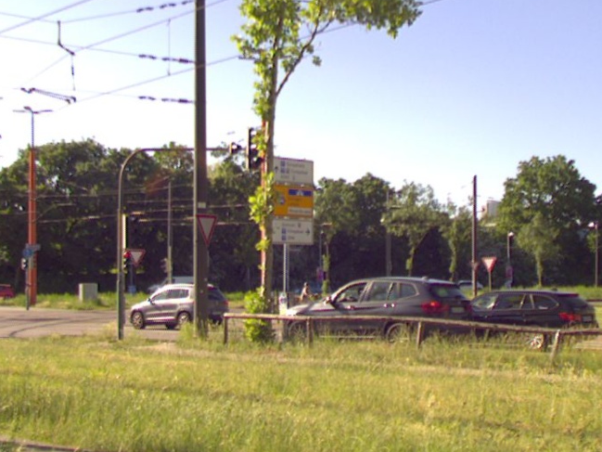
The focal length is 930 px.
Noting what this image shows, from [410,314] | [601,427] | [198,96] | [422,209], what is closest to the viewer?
[601,427]

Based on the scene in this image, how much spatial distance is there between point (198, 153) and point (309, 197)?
1143cm

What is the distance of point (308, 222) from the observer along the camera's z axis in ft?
120

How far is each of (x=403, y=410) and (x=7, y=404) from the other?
4275 mm

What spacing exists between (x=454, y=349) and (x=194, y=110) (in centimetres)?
863

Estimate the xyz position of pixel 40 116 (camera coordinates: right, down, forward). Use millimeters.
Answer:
(-16876, -6825, 59890)

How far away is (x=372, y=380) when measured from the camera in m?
13.1

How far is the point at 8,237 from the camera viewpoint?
77.6 m

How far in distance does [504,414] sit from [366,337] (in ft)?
26.5

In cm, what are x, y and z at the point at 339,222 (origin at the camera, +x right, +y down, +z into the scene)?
(305, -23, 7310)

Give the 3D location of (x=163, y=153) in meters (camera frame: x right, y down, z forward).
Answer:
(-3.70, -1.88, 24.97)

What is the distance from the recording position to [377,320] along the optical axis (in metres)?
17.1

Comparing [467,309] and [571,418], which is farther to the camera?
[467,309]

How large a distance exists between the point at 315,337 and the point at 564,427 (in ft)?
41.5

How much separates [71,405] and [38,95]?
1178cm

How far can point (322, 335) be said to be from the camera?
724 inches

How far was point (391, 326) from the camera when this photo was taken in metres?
17.0

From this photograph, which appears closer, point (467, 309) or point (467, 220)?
point (467, 309)

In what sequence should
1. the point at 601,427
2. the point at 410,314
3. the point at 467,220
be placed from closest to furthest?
the point at 601,427 < the point at 410,314 < the point at 467,220

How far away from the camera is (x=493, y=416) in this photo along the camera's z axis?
972 cm

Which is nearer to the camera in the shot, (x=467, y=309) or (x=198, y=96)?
(x=467, y=309)

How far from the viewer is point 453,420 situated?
9400 mm

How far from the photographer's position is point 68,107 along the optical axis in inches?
779
